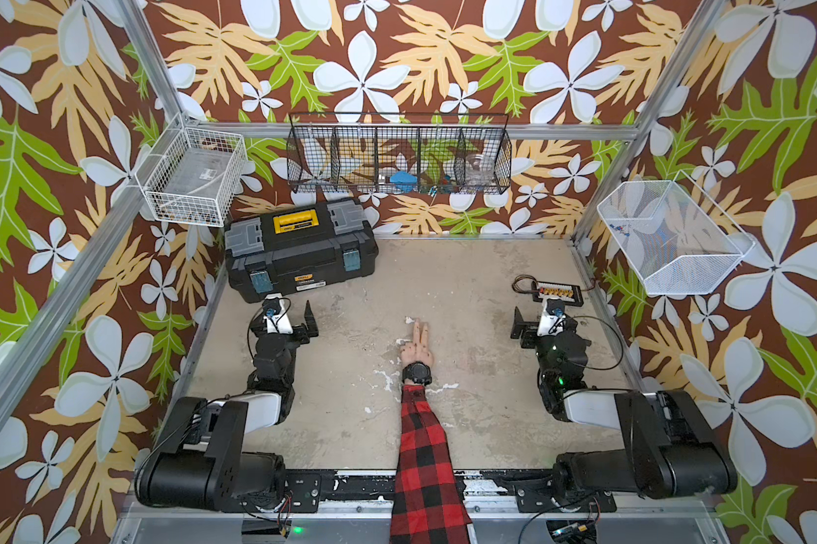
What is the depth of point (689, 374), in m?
0.800
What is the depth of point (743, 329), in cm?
67.1
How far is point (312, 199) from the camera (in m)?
1.152
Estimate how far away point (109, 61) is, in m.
0.710
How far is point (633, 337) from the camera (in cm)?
100.3
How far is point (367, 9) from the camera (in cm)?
75.1
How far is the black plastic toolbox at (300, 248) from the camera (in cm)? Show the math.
Real size ≈ 24.1 cm
Opposite edges: (292, 208), (308, 289)
Size in pixels = √((308 - 292)² + (289 - 208)²) = 83 px
Focal length ≈ 360 px
Distance = focal length · real size / size in pixels = 360 · 24.1 / 83 = 104.5 cm
